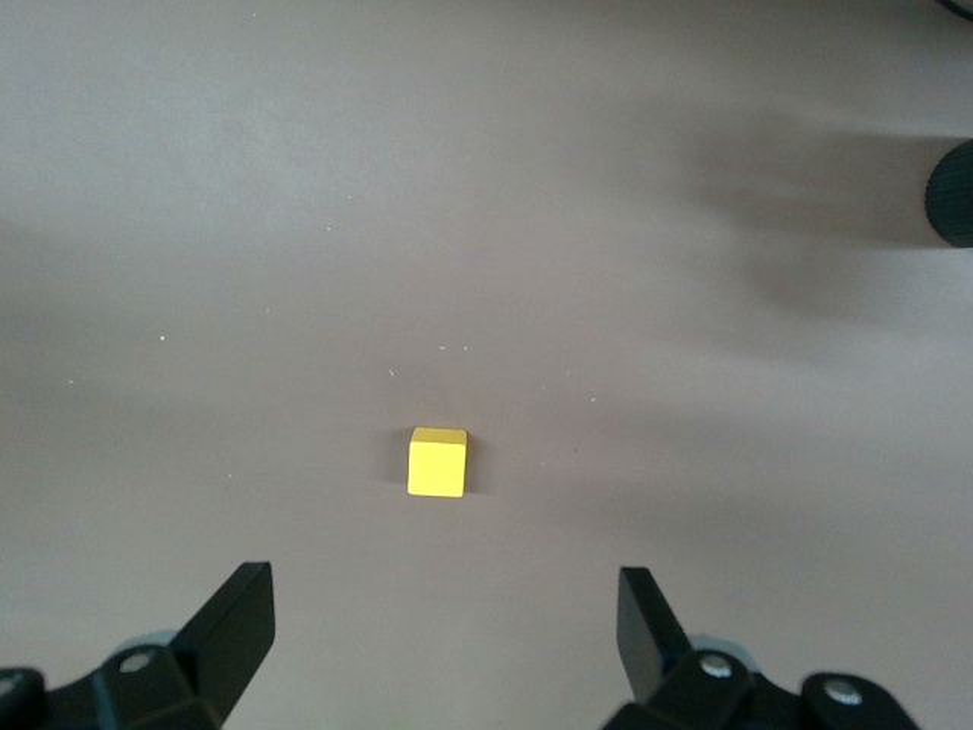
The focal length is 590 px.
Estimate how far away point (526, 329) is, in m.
0.55
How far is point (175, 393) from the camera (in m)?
0.56
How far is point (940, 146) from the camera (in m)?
0.51
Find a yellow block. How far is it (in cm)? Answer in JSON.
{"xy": [437, 449], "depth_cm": 52.5}
